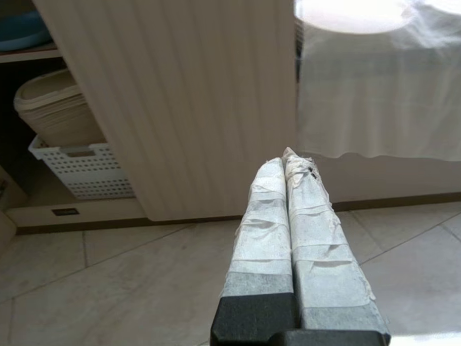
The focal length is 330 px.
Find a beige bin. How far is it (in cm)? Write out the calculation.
Location: (50, 105)
Endpoints: (36, 77), (71, 145)
Size in the image = sqrt((71 - 36)^2 + (145 - 77)^2) = 76 px
Actual size ≈ 17.9 cm
Depth = focal length * actual size / size in the image = 330 * 17.9 / 76 = 77.7 cm
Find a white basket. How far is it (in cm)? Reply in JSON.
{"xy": [84, 166], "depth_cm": 84.1}
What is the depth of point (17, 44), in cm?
65.8
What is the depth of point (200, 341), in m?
0.701
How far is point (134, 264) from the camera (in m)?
0.856
